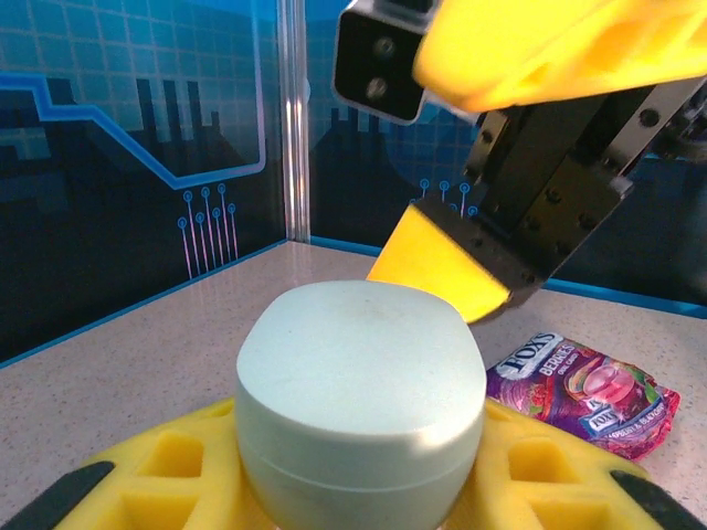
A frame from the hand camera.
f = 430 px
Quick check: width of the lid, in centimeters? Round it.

3 cm

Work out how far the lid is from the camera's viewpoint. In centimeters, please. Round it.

6 cm

